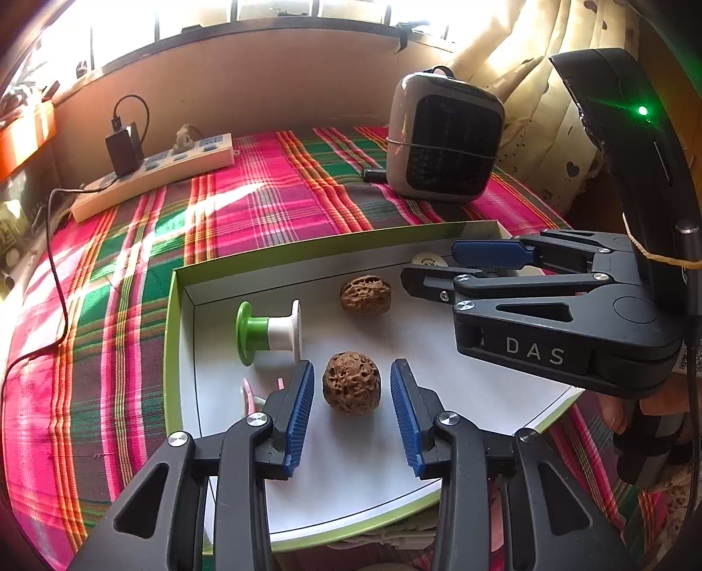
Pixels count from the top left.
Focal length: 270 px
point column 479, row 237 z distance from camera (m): 0.199
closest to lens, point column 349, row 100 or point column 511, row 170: point column 349, row 100
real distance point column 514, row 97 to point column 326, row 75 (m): 0.415
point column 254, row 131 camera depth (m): 0.399
